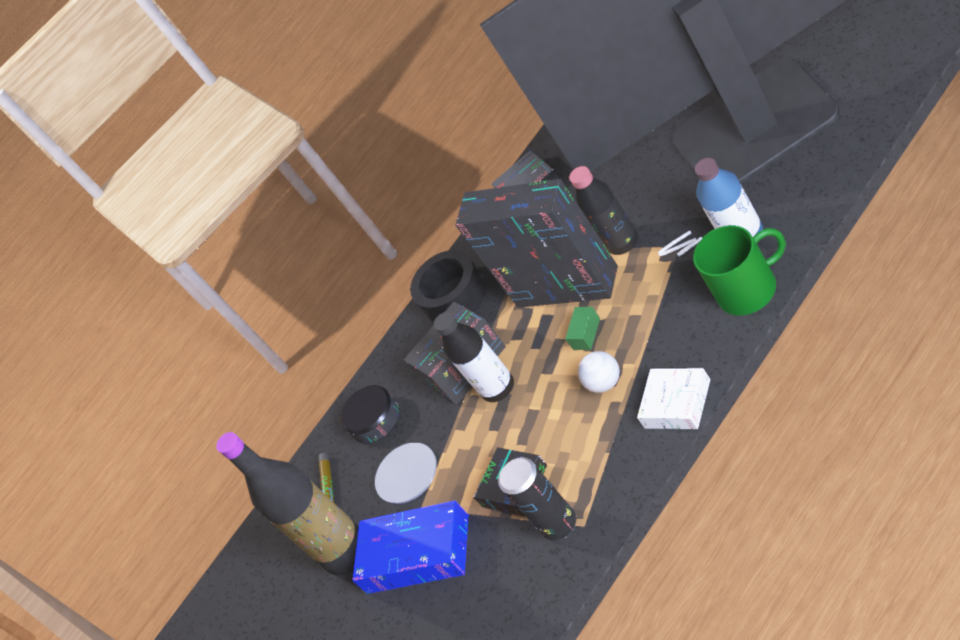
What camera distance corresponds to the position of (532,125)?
3906 millimetres

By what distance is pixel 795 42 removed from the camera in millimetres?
2434

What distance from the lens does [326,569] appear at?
2235mm

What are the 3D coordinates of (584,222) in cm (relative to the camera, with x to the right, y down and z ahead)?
(14.7, -13.7, 224.7)

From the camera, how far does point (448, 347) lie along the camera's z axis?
2.207m

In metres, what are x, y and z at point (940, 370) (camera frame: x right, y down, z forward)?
(0.856, 0.094, 2.972)

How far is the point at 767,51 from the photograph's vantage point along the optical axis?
2283 millimetres

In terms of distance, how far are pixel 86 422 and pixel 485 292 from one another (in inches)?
75.46

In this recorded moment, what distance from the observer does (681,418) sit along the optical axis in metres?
2.087

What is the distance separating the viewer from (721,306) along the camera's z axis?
2.187m

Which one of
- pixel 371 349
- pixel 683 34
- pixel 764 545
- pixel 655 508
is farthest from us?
pixel 371 349

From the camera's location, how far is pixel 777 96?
237.1cm

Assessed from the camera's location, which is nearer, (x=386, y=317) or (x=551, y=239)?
(x=551, y=239)

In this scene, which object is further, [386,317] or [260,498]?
[386,317]

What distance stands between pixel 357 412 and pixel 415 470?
14.1cm

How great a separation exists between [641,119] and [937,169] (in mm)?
1194

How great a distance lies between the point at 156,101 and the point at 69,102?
1.144 m
